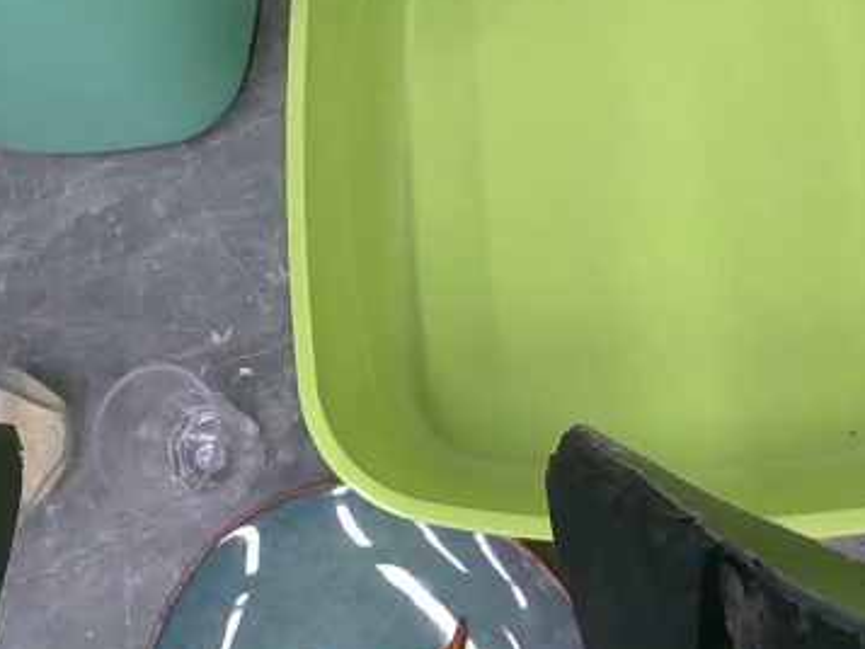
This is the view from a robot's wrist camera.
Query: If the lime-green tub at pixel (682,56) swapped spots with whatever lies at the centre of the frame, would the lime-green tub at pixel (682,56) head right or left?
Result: left
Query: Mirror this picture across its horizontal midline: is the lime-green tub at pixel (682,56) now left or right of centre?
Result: right
